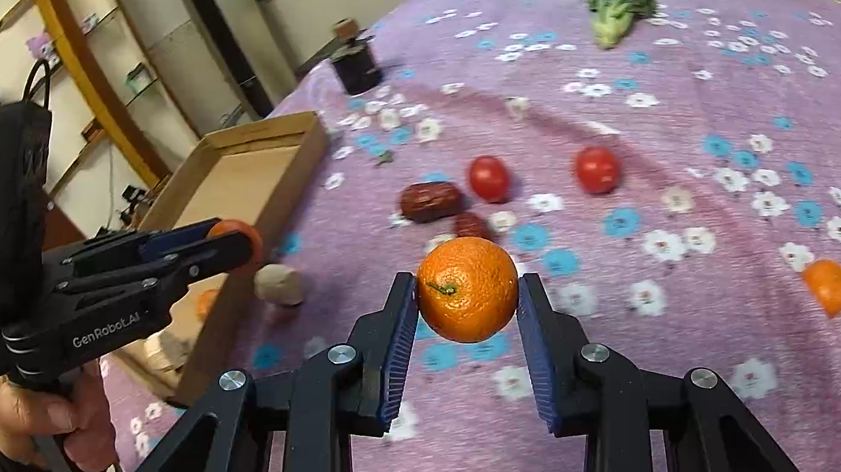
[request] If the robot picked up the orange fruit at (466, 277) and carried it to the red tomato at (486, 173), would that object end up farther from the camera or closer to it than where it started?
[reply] farther
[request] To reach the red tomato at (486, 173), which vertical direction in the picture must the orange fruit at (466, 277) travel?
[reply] up
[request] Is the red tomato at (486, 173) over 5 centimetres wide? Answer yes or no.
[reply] No
